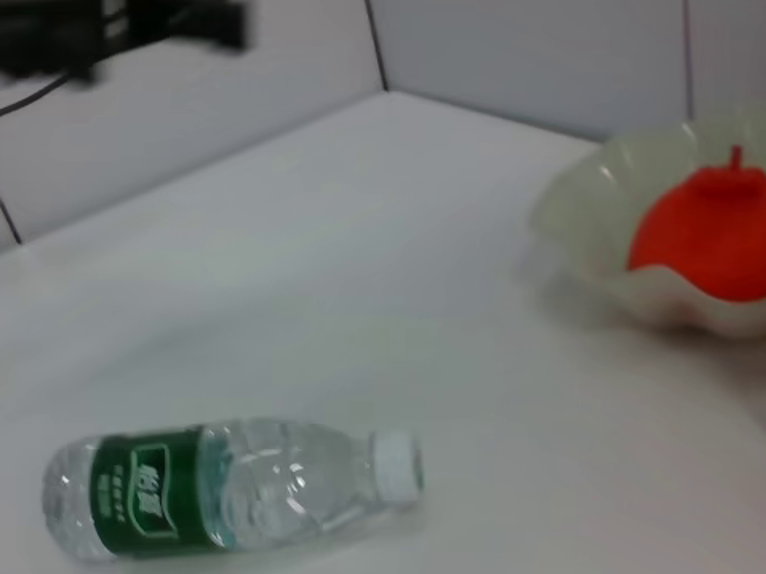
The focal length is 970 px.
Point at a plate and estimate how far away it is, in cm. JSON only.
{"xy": [584, 229], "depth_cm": 56.7}
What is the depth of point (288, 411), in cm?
55.3
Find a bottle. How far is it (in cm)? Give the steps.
Position in the image: (226, 490)
Edge pixels: (41, 500), (422, 471)
Size in pixels = √((422 - 41)² + (500 - 471)²) = 382 px
Actual size ≈ 18.2 cm
Distance = focal length · actual size / size in pixels = 970 · 18.2 / 382 = 46.2 cm
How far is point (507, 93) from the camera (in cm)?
82.9
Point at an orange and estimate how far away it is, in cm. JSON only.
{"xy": [715, 232], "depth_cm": 48.1}
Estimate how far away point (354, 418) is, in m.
0.530
